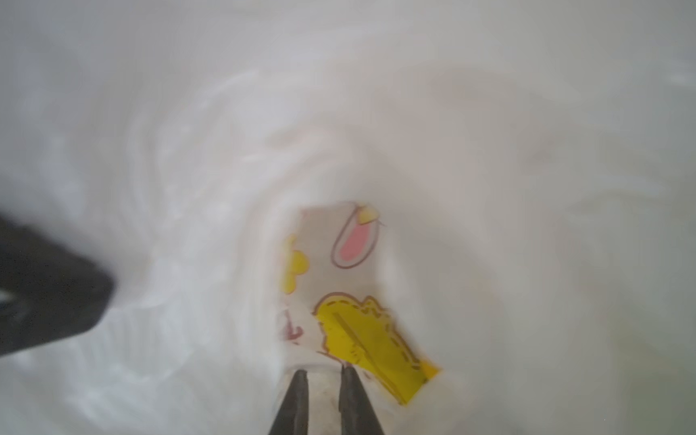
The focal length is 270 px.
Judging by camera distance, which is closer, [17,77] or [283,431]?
[283,431]

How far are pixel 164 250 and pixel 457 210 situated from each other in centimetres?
19.6

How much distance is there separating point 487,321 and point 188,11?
286 millimetres

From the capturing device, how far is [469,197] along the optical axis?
187 mm

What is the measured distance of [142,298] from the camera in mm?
166

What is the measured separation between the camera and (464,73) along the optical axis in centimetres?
19.6

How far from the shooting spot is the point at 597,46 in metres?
0.20

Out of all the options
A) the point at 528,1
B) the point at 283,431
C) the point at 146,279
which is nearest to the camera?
the point at 283,431

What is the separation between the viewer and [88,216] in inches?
6.63

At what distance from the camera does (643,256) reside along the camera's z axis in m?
0.19

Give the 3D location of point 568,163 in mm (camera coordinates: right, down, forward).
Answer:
(147, -33, 193)

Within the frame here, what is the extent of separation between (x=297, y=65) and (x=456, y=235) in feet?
0.51

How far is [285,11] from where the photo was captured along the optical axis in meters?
0.19

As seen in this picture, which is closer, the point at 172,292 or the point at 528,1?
the point at 172,292

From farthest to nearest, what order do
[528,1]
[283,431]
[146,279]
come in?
[528,1]
[146,279]
[283,431]

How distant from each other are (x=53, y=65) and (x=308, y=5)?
186mm

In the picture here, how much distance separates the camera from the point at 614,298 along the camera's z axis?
187mm

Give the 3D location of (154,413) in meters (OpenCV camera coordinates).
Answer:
(-0.121, 0.114, 0.159)

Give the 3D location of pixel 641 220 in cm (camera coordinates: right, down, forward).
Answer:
(19.1, 0.2, 19.3)

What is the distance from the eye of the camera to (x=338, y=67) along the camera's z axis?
19.1 cm

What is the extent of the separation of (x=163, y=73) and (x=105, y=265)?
0.423 ft

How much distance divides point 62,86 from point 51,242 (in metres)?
0.10
